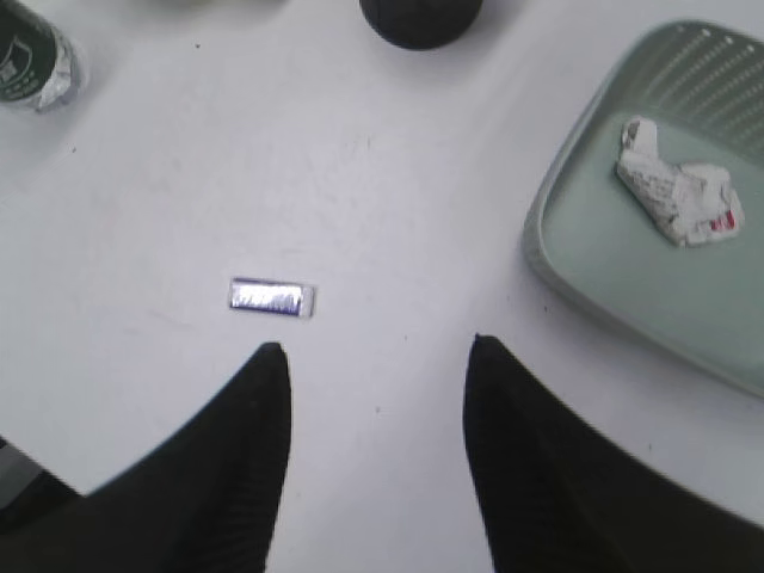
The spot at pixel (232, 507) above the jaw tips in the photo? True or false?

false

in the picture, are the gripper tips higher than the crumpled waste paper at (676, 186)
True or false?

false

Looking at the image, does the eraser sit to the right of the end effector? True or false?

false

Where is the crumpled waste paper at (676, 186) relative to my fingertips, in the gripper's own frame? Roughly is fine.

right by 173 millimeters / down by 25 millimeters / forward by 219 millimeters

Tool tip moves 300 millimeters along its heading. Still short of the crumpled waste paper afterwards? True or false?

false

